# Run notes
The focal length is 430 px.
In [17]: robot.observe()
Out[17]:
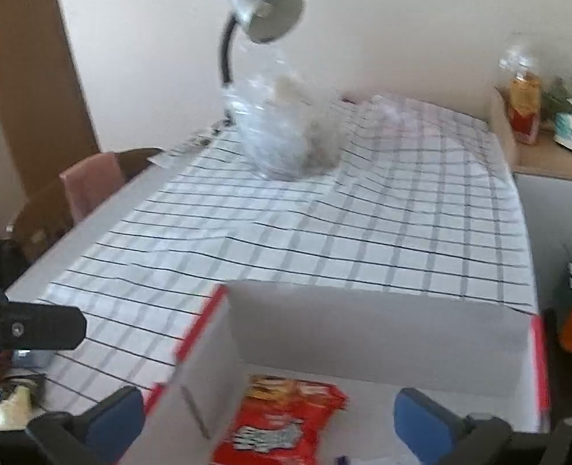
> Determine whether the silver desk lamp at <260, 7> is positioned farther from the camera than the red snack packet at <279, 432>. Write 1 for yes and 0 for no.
1
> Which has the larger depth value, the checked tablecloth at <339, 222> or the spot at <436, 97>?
The spot at <436, 97> is the more distant one.
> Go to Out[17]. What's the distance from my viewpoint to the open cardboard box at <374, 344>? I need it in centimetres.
Roughly 37.4 cm from the viewpoint.
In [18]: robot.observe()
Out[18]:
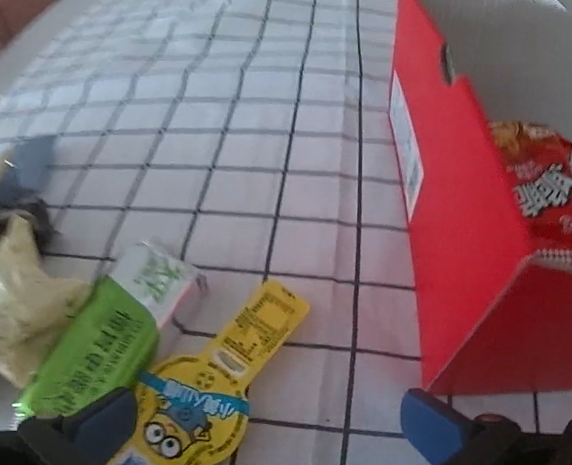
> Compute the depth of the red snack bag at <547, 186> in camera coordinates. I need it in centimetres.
It's about 22.2 cm away.
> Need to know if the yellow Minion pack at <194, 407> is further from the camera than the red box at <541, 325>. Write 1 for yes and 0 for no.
1
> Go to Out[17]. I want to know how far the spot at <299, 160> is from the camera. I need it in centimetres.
The spot at <299, 160> sits about 80.6 cm away.
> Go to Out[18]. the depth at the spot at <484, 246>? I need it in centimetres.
It's 12.5 cm away.
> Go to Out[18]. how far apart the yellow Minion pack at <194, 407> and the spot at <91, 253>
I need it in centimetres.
It's about 12.1 cm.
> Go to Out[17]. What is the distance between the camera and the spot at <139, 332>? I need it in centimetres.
It's about 50.9 cm away.
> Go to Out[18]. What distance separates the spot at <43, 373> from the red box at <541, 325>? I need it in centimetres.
Looks like 20.6 cm.
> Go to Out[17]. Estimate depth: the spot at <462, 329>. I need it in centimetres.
33.4 cm or so.
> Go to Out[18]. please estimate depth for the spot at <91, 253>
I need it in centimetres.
Approximately 23.9 cm.
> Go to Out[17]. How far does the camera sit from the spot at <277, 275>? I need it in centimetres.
About 57.3 cm.
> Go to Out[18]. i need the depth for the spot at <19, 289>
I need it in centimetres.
18.2 cm from the camera.
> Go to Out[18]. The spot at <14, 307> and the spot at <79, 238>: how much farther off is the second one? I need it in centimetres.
It's 7.0 cm farther away.
